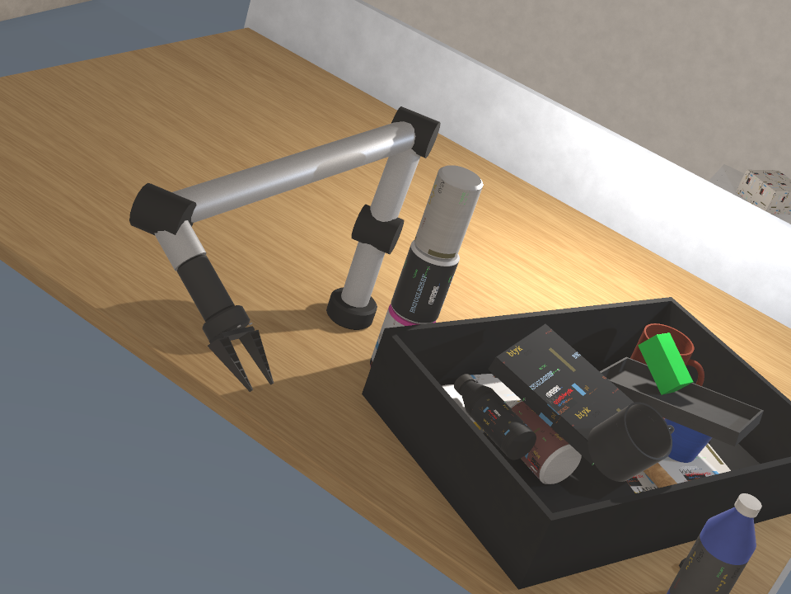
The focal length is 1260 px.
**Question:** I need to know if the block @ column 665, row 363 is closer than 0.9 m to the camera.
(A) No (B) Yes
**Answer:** (A) No

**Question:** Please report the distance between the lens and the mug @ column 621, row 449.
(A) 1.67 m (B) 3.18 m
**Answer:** (A) 1.67 m

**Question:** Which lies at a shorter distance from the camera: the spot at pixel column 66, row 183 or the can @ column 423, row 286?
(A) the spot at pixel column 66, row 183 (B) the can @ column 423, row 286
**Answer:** (B) the can @ column 423, row 286

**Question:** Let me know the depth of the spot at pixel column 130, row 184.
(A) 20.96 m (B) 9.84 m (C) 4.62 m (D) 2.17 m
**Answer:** (D) 2.17 m

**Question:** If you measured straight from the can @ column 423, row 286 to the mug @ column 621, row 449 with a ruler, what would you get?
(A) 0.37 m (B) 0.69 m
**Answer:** (A) 0.37 m

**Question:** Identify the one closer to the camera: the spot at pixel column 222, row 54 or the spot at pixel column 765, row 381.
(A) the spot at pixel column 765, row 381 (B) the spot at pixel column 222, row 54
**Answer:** (A) the spot at pixel column 765, row 381

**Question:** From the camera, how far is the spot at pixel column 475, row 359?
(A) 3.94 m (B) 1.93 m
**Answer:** (B) 1.93 m

